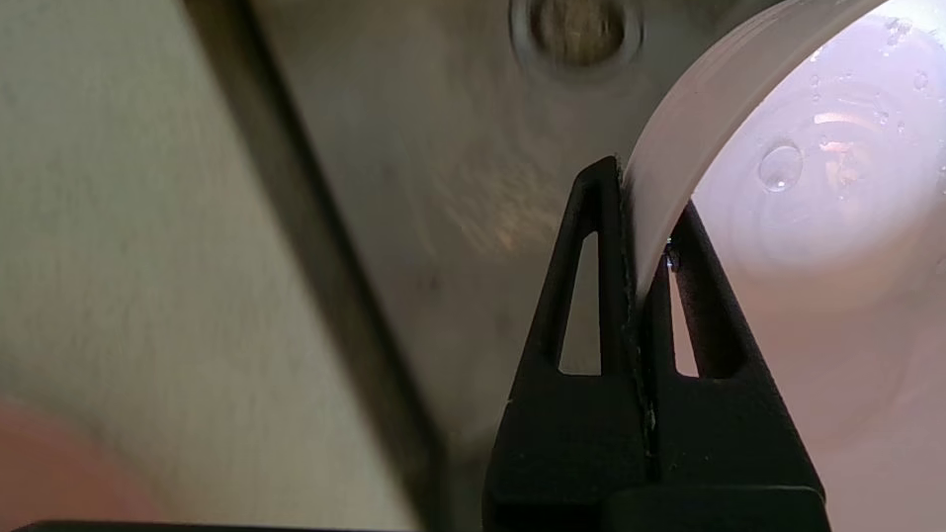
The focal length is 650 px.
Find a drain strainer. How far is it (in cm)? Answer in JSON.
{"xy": [571, 11], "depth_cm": 54.2}
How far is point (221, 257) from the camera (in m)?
0.24
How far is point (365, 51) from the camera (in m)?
0.48
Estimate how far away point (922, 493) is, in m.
0.14
